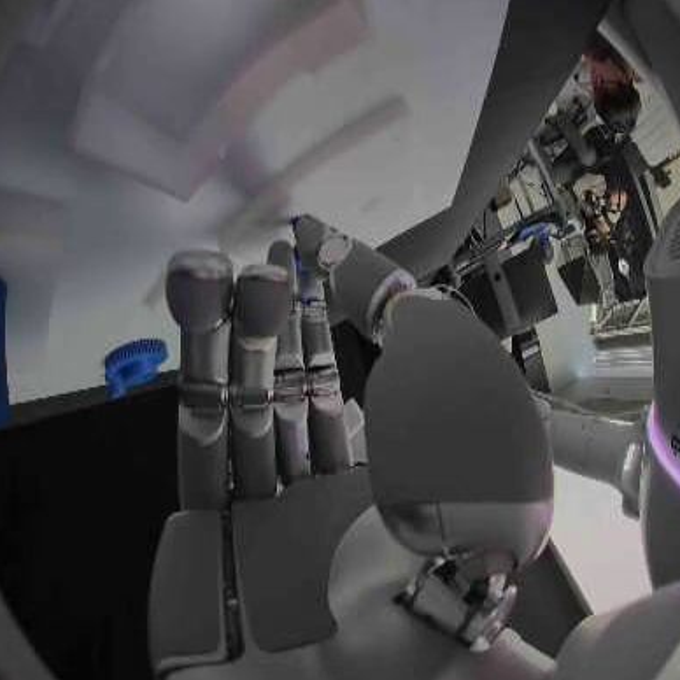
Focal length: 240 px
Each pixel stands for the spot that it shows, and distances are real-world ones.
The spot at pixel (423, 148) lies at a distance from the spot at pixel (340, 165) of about 2.2 in.
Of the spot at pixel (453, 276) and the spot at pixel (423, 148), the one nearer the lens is the spot at pixel (423, 148).
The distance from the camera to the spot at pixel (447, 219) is 10.4 in.
